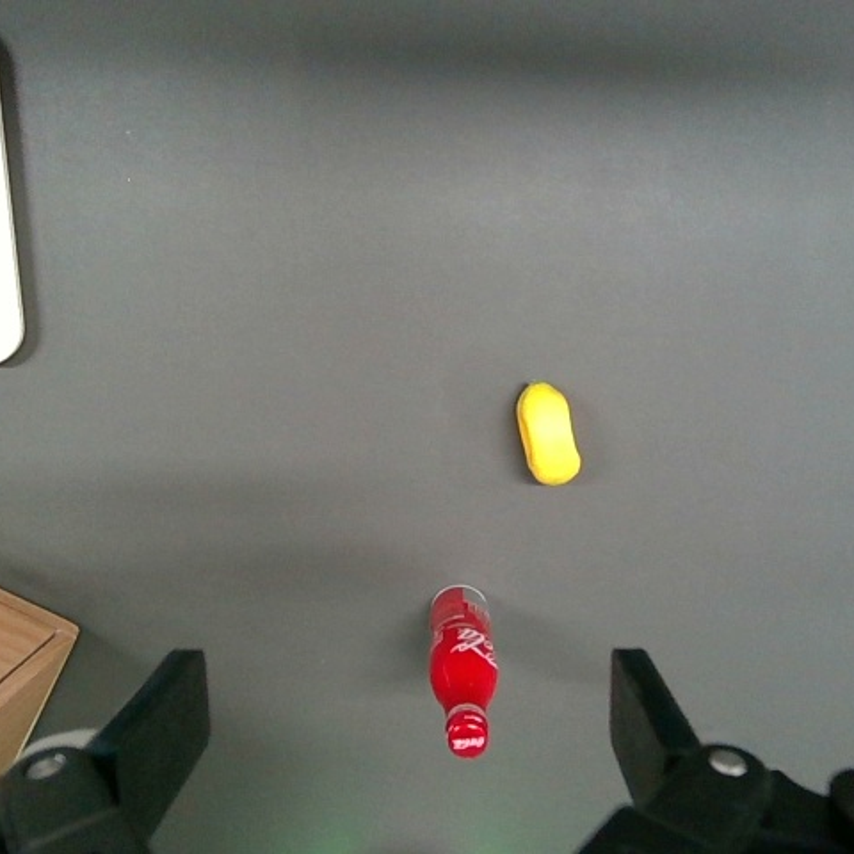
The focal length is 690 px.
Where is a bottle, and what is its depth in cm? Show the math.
Position in the image: (461, 662)
Edges: (431, 671), (497, 671)
Apparent size = 497 - 431 = 66 px
Actual size ≈ 4.9 cm
Depth = focal length · actual size / apparent size = 690 · 4.9 / 66 = 51.2 cm
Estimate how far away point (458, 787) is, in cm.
67.1
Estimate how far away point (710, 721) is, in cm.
66.6
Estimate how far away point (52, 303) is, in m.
0.567
